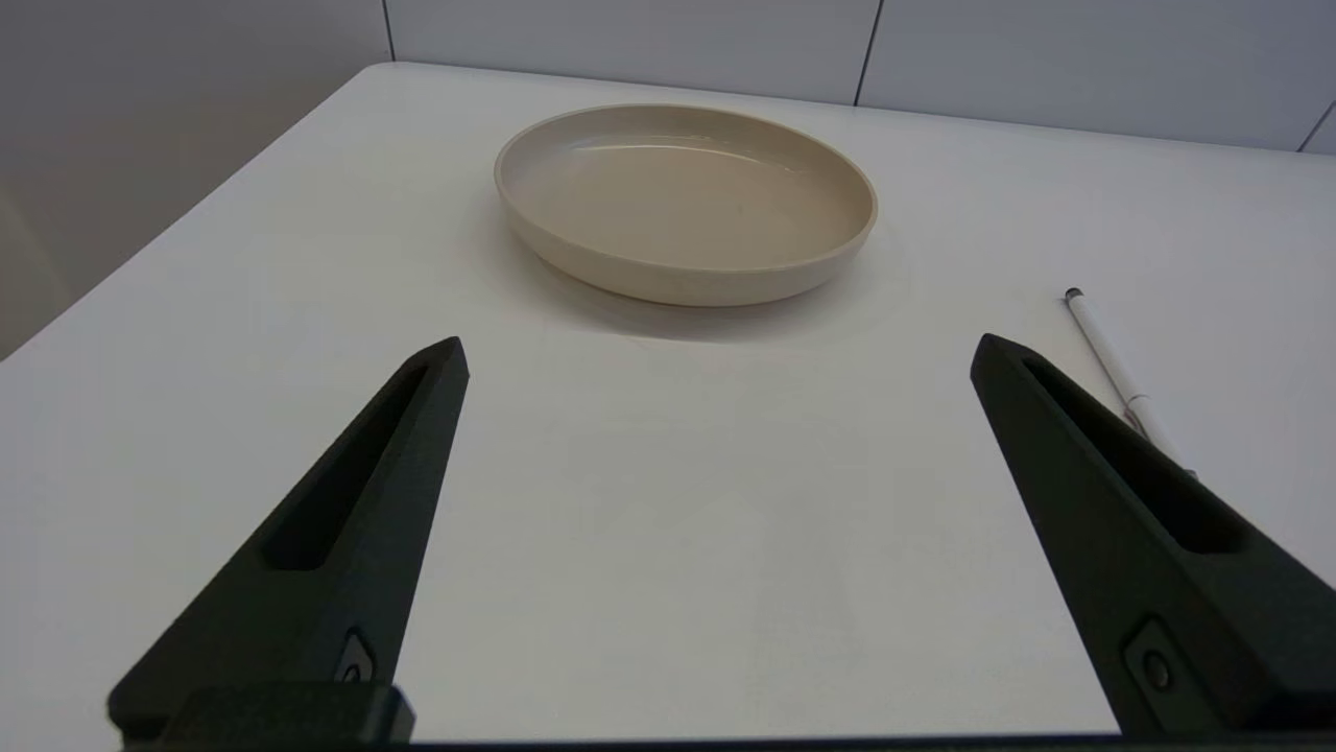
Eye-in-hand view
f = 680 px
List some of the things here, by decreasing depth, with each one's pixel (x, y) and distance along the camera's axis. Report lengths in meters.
beige oval tray: [665, 204]; 0.405 m
white pen: [1138, 403]; 0.305 m

